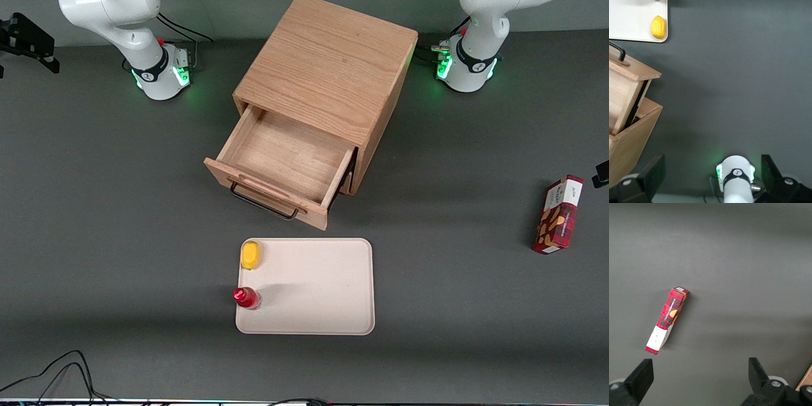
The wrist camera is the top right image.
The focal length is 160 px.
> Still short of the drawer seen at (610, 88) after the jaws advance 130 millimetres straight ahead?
Yes
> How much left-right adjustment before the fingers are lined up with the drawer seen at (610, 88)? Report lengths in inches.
Roughly 11.7 inches left for the drawer seen at (610, 88).
